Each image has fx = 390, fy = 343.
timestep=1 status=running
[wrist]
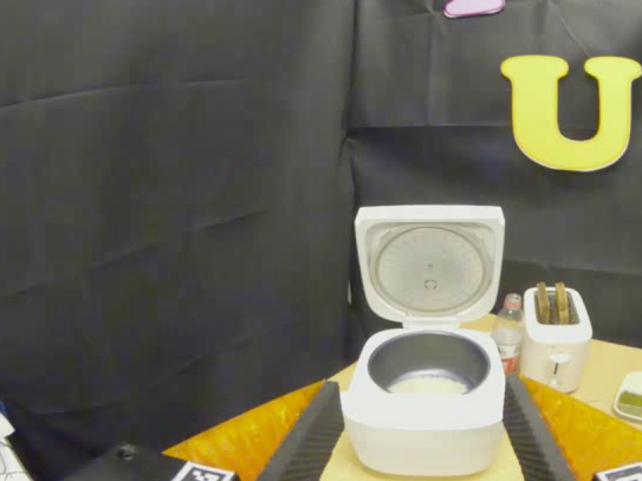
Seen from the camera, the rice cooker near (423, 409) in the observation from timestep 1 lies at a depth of 19.0 inches.
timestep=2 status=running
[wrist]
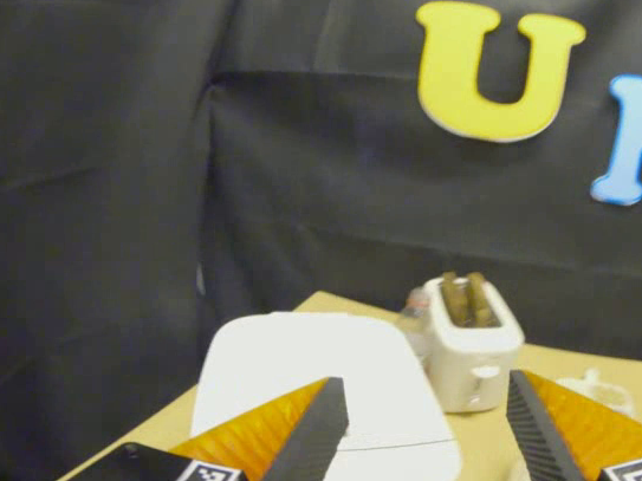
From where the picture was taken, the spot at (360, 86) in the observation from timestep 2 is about 29.6 inches away.
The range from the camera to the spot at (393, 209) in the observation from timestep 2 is 31.8 inches.
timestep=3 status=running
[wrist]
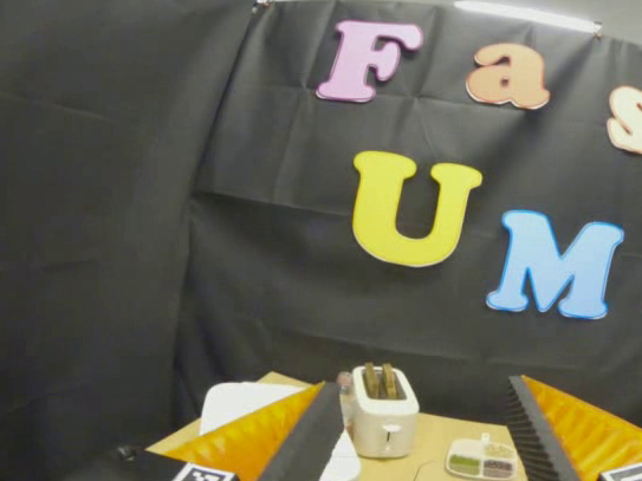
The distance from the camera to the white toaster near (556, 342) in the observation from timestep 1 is 22.5 inches.
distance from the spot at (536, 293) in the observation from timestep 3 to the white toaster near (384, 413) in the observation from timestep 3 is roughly 21.0 inches
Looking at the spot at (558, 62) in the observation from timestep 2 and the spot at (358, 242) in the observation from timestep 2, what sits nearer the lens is the spot at (558, 62) in the observation from timestep 2.
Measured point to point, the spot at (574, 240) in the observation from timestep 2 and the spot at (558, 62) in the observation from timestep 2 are 16.7 inches apart.
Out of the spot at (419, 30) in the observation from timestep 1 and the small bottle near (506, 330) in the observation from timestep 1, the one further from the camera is the spot at (419, 30) in the observation from timestep 1.
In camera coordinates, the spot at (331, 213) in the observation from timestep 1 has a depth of 49.4 inches.
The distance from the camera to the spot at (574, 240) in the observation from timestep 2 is 25.5 inches.
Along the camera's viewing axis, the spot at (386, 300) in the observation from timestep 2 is 34.7 inches out.
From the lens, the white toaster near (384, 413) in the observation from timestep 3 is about 26.5 inches away.
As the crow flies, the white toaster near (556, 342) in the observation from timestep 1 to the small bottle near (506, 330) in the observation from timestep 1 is 4.7 inches.
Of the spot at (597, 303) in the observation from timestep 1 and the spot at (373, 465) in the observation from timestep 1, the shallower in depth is the spot at (373, 465) in the observation from timestep 1.
